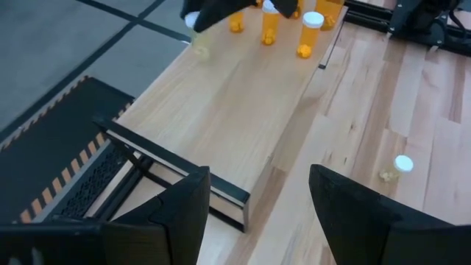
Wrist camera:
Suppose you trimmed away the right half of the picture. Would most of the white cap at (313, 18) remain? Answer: No
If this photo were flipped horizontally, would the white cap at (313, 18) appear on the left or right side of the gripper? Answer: Left
